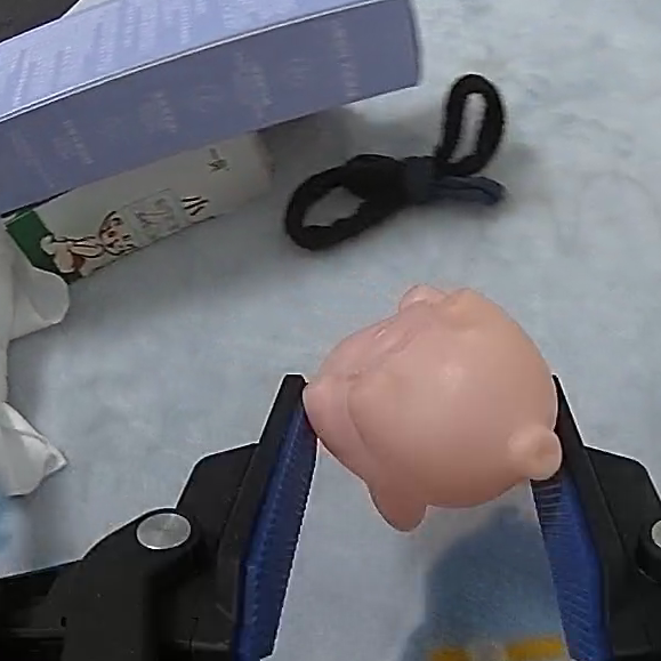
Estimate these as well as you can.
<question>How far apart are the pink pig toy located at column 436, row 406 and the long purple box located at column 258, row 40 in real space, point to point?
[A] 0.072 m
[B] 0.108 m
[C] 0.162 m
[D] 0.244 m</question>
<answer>[B]</answer>
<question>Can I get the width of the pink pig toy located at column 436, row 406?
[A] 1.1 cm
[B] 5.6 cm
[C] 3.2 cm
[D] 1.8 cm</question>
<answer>[C]</answer>
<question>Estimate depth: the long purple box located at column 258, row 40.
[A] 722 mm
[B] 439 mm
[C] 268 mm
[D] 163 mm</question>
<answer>[D]</answer>
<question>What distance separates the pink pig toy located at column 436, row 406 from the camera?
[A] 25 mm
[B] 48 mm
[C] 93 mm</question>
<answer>[C]</answer>
